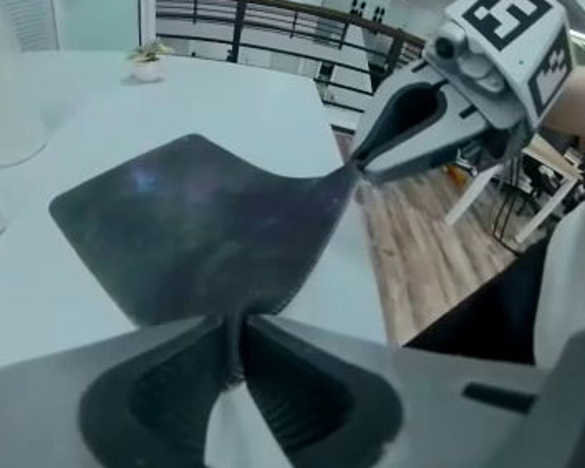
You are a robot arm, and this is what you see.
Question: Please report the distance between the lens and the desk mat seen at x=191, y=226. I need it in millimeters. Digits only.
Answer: 208

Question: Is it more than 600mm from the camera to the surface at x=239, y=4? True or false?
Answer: True.

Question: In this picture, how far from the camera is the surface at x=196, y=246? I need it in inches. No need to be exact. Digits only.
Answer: 8

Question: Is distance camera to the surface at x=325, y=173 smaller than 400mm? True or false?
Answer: True.

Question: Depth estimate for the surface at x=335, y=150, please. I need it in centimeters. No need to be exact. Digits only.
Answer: 37

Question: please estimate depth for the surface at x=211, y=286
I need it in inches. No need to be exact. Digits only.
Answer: 7

